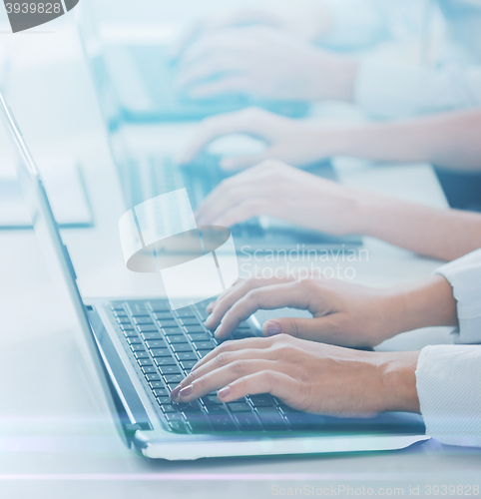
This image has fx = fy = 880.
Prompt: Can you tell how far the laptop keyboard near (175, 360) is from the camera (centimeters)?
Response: The camera is separated from the laptop keyboard near (175, 360) by 72.9 cm.

